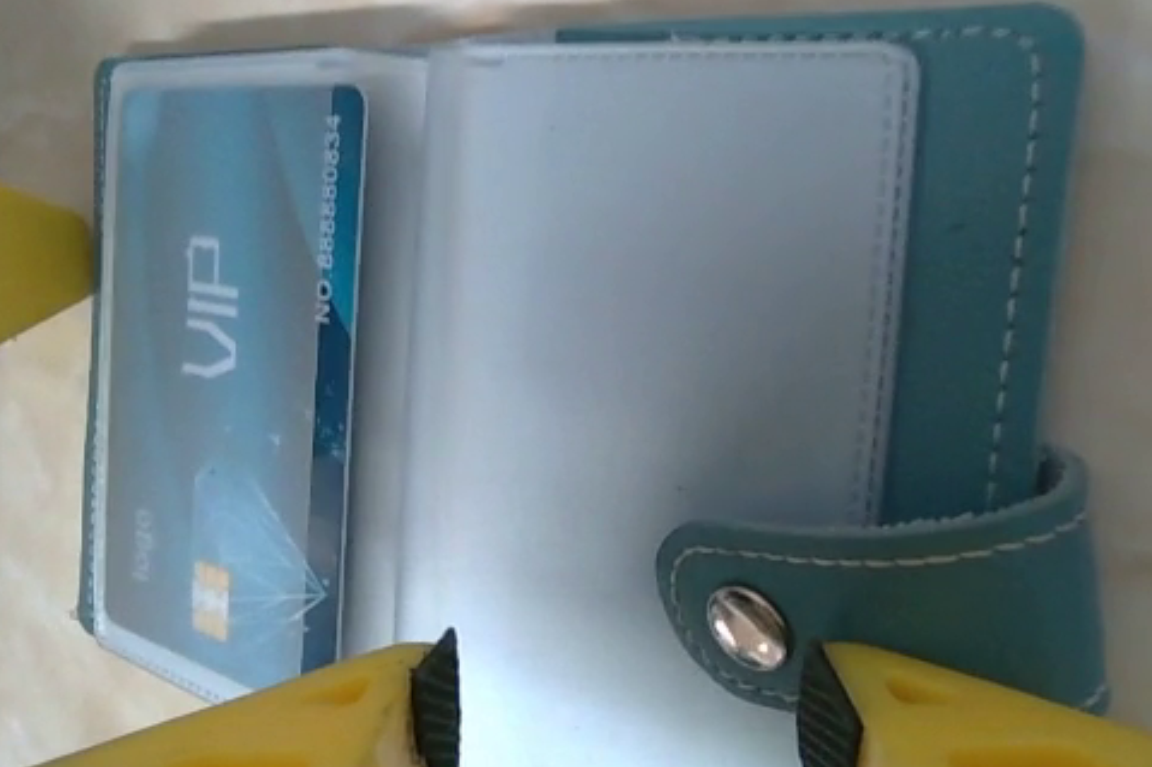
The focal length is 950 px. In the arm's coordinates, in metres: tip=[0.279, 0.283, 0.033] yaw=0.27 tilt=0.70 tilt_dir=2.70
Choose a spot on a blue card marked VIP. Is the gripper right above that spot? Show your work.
Blue card marked VIP: pixel (227, 397)
Going straight down, the gripper lands at: (683, 655)
Error right in the picture ≈ -0.071 m
Error up in the picture ≈ 0.026 m
Picture right, in the arm's axes = (cos(yaw), sin(yaw)) = (cos(0.27), sin(0.27)) = (0.964, 0.267)
Picture up, in the arm's axes = (-sin(yaw), cos(yaw)) = (-0.267, 0.964)
Move = error right * picture right + error up * picture up = -0.071 * (0.964, 0.267) + 0.026 * (-0.267, 0.964) = (-0.075, 0.006) m
Target = tip + move = (0.279, 0.283) + (-0.075, 0.006) = (0.204, 0.289) m
Distance to move = sqrt((-0.075)^2 + 0.006^2) = 0.075 m
Lined up (within 0.02 m)? 0.075 >= 0.02, so no
